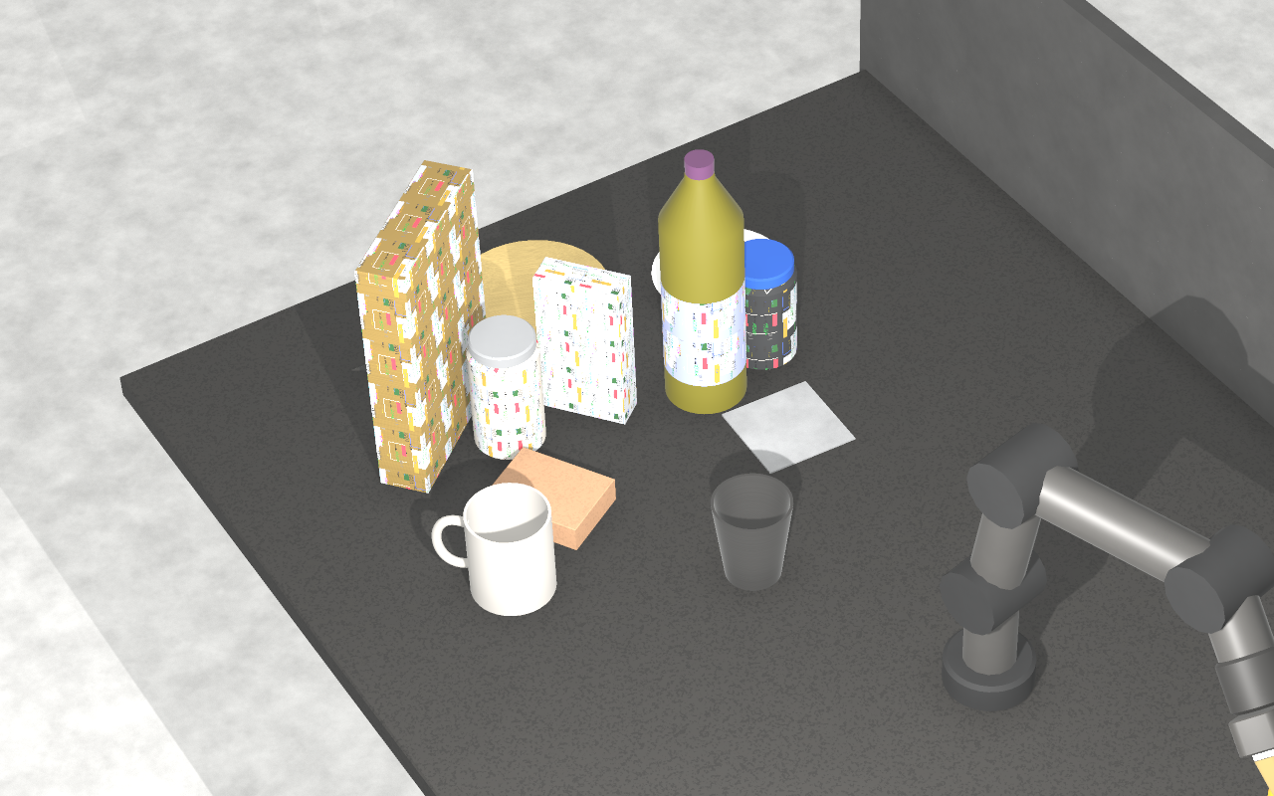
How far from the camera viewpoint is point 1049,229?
367.6 centimetres

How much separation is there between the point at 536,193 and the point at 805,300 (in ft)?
4.278

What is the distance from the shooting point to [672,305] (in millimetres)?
3391

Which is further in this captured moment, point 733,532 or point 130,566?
point 130,566

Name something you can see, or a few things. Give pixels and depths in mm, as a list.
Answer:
- box (421,322): 3275 mm
- mug (506,548): 3203 mm

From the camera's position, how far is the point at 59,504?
14.428ft

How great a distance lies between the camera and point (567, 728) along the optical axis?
10.351ft

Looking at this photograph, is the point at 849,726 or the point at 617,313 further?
the point at 617,313

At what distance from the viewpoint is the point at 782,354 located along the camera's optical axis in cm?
350.9

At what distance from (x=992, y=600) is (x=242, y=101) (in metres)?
2.295

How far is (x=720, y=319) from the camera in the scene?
339.0 cm

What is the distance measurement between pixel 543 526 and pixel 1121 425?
2.127 ft

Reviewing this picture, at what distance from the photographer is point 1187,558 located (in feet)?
9.512

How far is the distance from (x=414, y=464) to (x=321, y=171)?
5.251 ft

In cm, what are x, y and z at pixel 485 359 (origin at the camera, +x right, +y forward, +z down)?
(-15.5, 334.1, -3.9)

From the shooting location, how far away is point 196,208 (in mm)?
4853

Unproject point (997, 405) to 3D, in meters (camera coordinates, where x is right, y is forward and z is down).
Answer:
(0.383, 3.469, 0.008)

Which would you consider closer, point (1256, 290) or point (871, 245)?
point (1256, 290)
